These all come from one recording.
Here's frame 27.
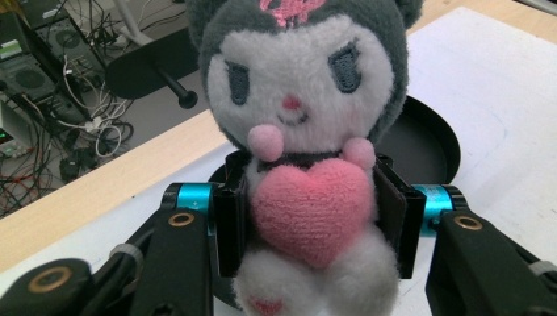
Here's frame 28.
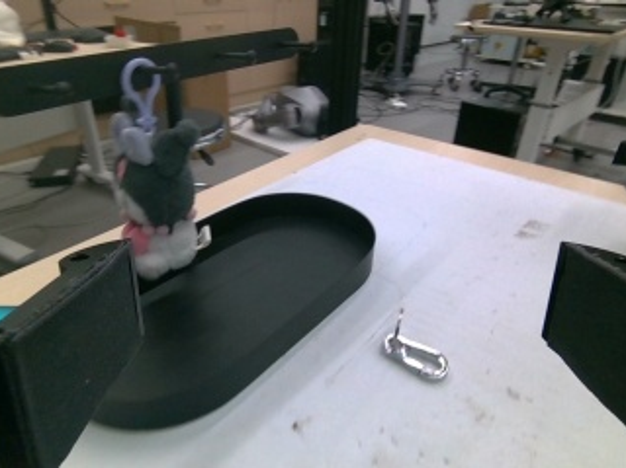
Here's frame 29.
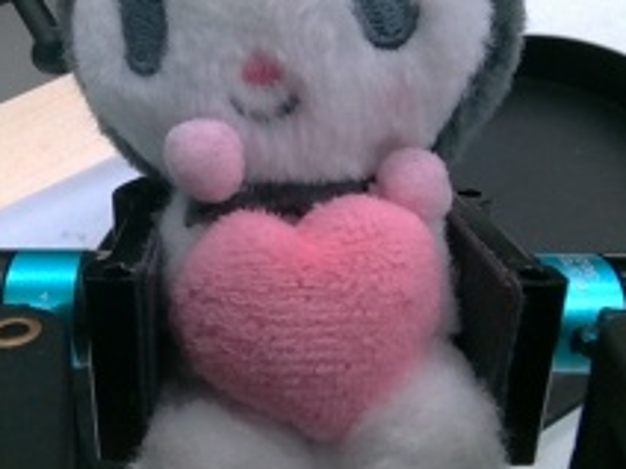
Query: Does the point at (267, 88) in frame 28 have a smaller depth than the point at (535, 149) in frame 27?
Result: No
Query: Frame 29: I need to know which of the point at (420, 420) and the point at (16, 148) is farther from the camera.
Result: The point at (16, 148)
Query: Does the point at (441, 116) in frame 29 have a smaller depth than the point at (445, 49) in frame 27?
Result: Yes
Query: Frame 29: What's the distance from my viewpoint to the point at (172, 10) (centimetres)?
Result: 5.9 centimeters
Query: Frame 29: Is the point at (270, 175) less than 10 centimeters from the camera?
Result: Yes
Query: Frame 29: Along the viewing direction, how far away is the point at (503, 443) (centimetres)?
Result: 7.9 centimeters
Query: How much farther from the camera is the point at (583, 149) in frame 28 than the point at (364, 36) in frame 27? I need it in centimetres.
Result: 237.3 centimeters
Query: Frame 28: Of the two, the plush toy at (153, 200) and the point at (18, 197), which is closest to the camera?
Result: The plush toy at (153, 200)
